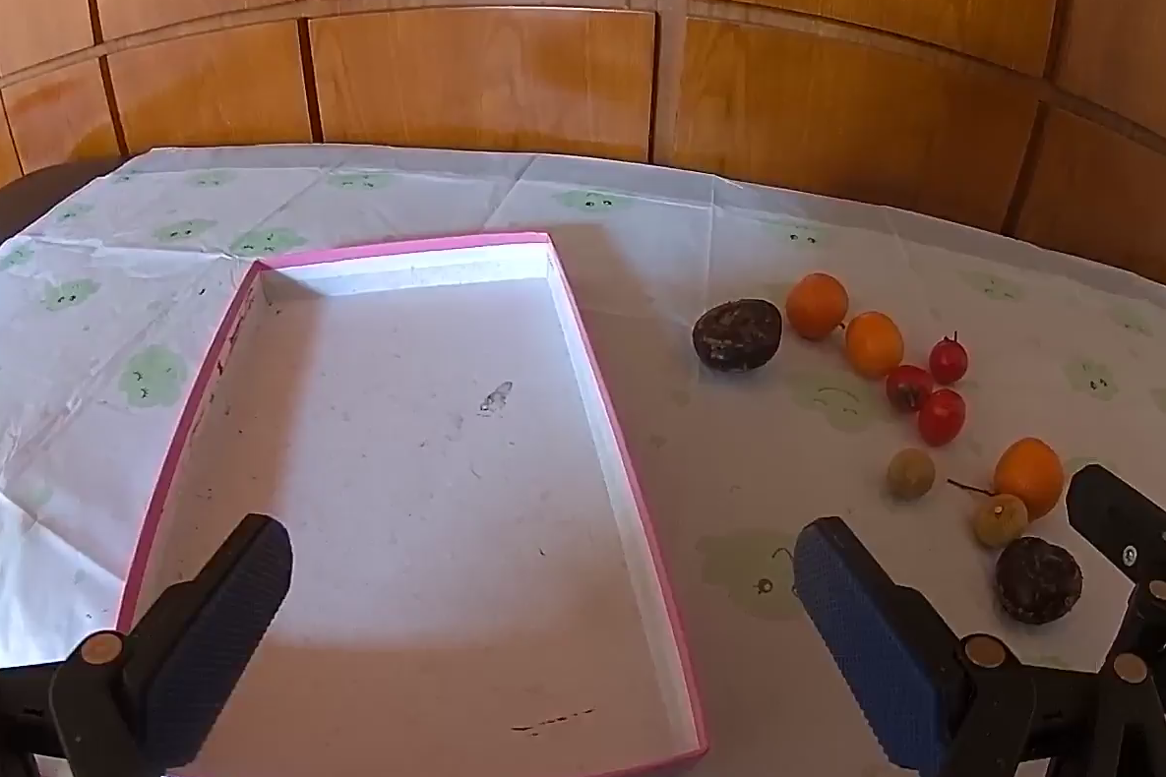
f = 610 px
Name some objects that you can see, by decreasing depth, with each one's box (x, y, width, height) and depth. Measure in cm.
- orange fruit: [785, 272, 63, 68], 33.1 cm
- orange fruit: [843, 312, 61, 68], 31.0 cm
- dark brown wrinkled fruit: [692, 299, 91, 73], 30.5 cm
- small red fruit: [929, 335, 40, 51], 30.4 cm
- small red fruit: [886, 364, 48, 49], 28.4 cm
- small red fruit: [917, 388, 49, 59], 26.4 cm
- small brown round fruit: [886, 448, 50, 54], 23.8 cm
- orange fruit: [992, 438, 74, 82], 21.6 cm
- small brown round fruit: [972, 495, 57, 54], 20.9 cm

